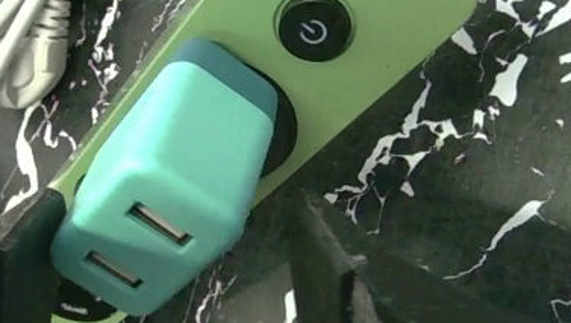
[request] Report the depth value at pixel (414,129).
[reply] About 205 mm.
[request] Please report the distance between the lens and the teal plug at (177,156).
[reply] About 117 mm.
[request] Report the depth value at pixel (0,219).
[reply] About 117 mm.
